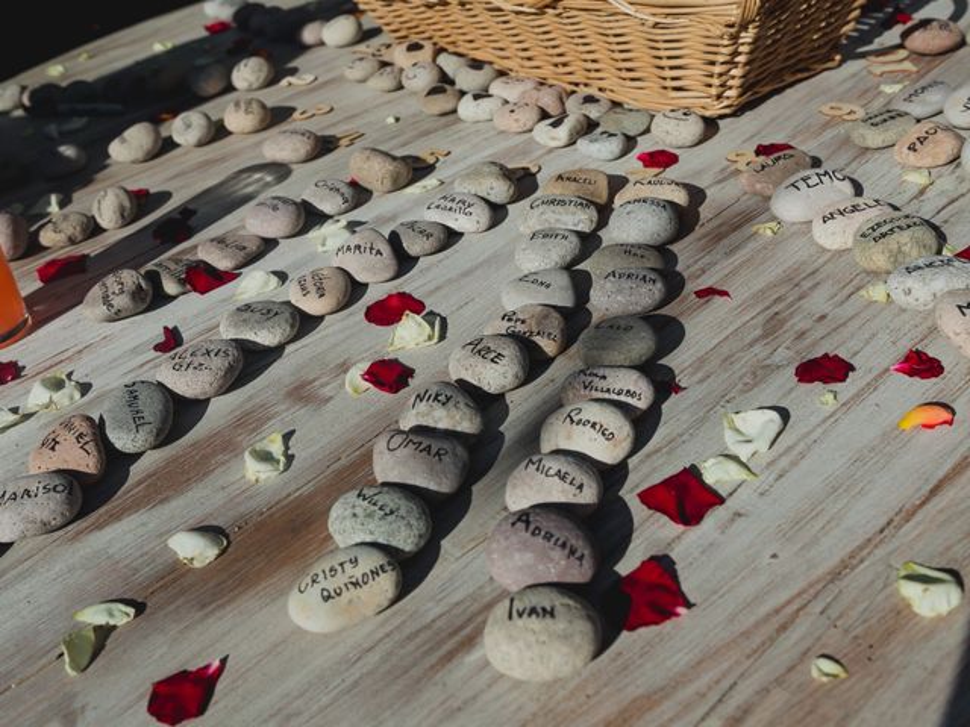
Measure how far point (478, 315) and the scattered flower petal at (681, 497) are from each other. (in centimetres) -> 25.0 centimeters
Is the gap between the camera and the smooth river stone at (541, 635) smaller than 200 centimeters? -> Yes
Where along the depth axis is the scattered flower petal at (681, 497), counting from the camera, in centimetres? -> 79.2 centimeters
what is distance of the yellow petal at (928, 589) to the camera
(in centimetres) -> 70.9 centimeters
Determine the distance from the smooth river stone at (541, 635) to the yellow petal at (928, 589). (in centimetres) -> 18.7 centimeters
